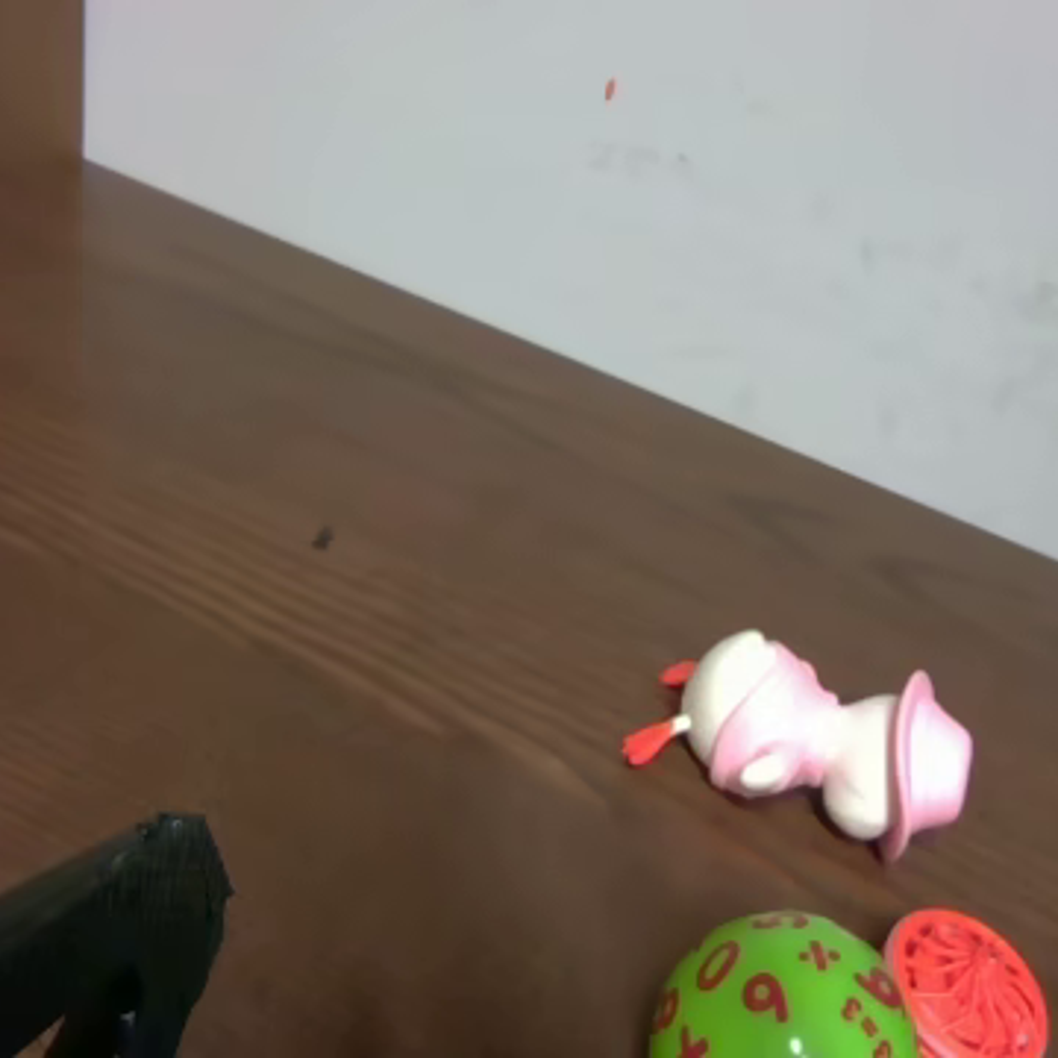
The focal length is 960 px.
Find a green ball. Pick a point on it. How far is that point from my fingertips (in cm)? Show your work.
Where the fingertips would meet: at (649, 868), depth ≈ 9.5 cm
Green ball: at (786, 994), depth ≈ 21.6 cm
Ahead = object depth − fingertip depth = 21.6 − 9.5 = 12.1 cm
Right of the fingertips ≈ 3.0 cm
Down from the fingertips ≈ 7.2 cm
Straight-line distance = √(ahead² + right² + down²) = √(12.1² + 3.0² + 7.2²) = 14.4 cm
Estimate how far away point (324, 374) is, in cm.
51.4
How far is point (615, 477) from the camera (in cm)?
52.2
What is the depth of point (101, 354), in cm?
46.3
